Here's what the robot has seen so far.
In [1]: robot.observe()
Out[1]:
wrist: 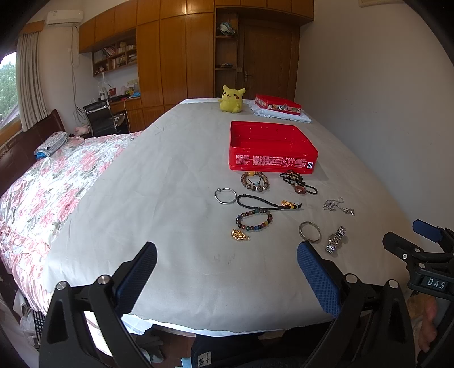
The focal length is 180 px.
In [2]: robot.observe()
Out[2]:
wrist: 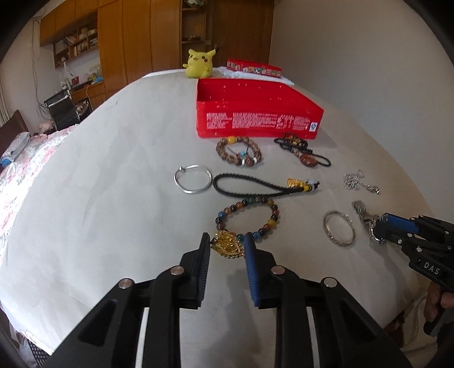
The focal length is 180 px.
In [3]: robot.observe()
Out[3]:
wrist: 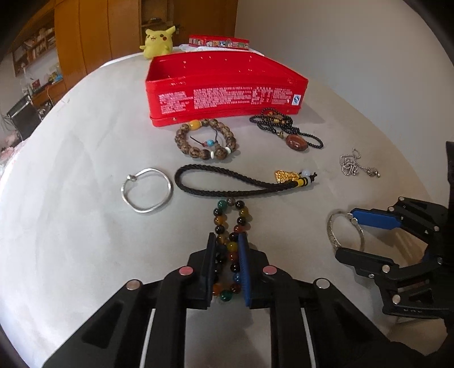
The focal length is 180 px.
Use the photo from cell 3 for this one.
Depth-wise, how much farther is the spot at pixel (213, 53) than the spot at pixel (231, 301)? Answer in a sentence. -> It's 0.21 m farther away.
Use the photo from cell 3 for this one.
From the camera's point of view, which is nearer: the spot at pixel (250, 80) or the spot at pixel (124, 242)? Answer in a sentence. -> It's the spot at pixel (124, 242).
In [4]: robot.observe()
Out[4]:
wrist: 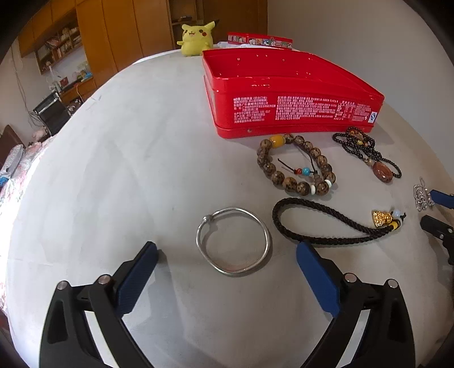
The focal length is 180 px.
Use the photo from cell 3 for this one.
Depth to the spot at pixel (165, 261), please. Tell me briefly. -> Looks like 0.11 m.
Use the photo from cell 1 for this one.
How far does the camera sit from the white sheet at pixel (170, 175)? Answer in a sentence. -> Its depth is about 0.43 m.
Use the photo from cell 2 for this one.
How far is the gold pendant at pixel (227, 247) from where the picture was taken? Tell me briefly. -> Estimated at 0.12 m.
